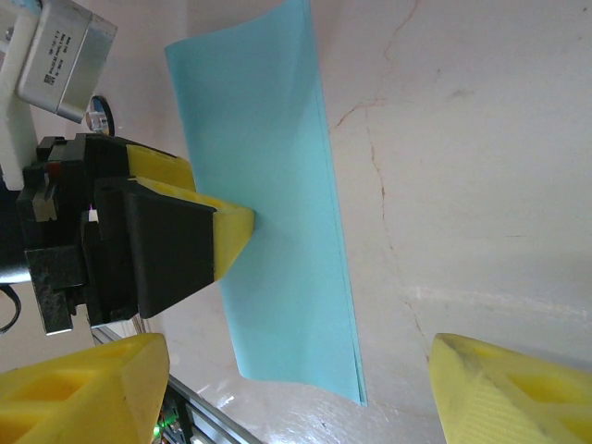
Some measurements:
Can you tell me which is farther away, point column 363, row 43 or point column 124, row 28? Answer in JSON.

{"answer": "point column 124, row 28"}

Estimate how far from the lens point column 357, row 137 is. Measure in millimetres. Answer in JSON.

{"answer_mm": 147}

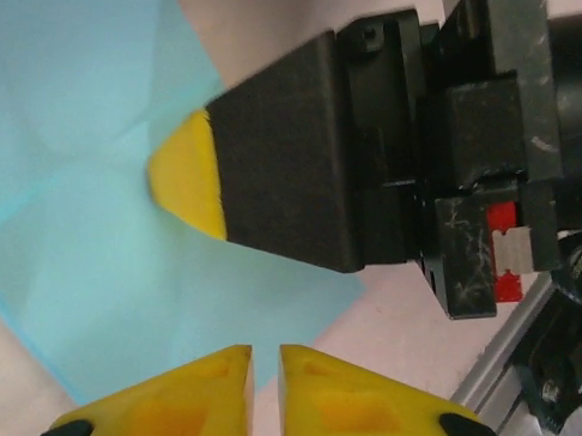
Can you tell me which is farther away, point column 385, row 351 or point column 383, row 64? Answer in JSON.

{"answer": "point column 385, row 351"}

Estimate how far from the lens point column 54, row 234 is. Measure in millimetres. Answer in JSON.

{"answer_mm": 132}

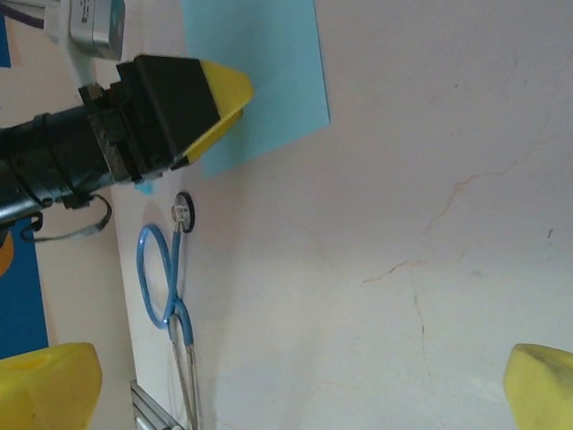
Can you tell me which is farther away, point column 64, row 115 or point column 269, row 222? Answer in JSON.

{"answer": "point column 269, row 222"}

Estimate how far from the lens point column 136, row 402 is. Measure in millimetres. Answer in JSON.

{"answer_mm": 768}

